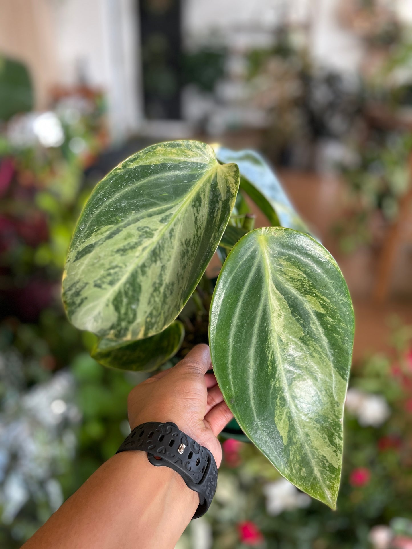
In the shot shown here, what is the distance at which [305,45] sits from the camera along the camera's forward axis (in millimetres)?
4711

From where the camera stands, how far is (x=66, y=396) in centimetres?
106

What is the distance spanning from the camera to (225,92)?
5.47 m

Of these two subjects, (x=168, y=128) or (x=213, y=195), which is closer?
(x=213, y=195)

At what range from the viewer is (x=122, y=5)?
4.99 meters

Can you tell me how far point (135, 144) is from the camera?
13.1ft

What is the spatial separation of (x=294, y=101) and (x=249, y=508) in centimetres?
384

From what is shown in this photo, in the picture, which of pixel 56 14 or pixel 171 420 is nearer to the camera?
pixel 171 420

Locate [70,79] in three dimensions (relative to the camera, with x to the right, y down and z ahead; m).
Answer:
(-1.40, -2.01, 4.18)

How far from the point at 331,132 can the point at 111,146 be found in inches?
91.3

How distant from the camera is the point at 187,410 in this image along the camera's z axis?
350 millimetres

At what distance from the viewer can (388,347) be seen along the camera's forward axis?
187cm

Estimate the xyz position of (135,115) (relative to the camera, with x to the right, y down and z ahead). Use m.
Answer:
(-0.99, -2.21, 5.65)

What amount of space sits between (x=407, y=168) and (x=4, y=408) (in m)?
2.16

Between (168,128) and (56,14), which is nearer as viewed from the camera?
(56,14)

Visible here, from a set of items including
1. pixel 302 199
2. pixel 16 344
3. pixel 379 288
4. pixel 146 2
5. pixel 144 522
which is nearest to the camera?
pixel 144 522

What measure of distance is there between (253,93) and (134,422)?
211 inches

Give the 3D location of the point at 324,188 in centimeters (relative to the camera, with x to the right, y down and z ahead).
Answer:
(111, -81, 381)

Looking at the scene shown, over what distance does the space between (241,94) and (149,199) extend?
5.59 m

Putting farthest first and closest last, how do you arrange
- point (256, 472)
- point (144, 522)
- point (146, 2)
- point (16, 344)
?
point (146, 2), point (16, 344), point (256, 472), point (144, 522)

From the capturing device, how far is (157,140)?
4723 millimetres

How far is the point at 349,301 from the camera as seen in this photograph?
0.32m

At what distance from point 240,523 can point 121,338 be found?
3.02 feet
